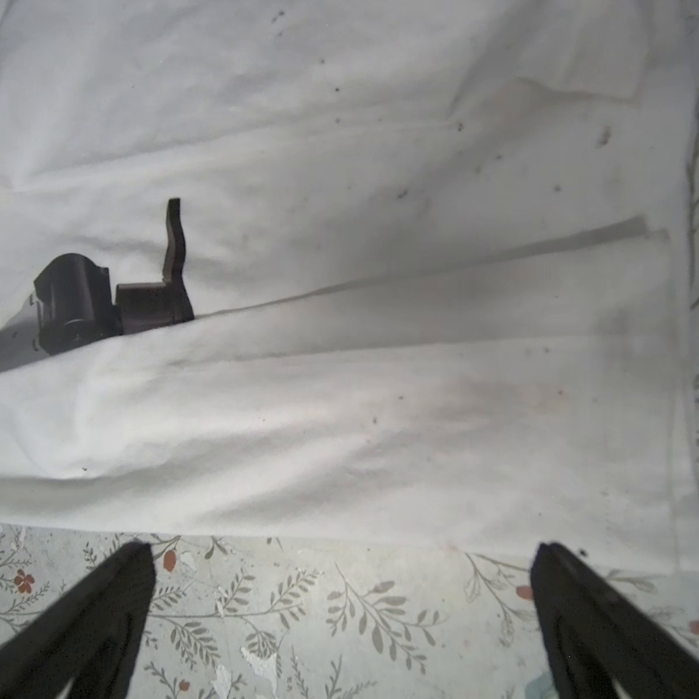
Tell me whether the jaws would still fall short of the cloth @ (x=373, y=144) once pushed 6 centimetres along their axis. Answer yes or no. Yes
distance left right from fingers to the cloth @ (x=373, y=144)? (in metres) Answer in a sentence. The lateral offset of the cloth @ (x=373, y=144) from the gripper fingertips is 0.014 metres to the right.
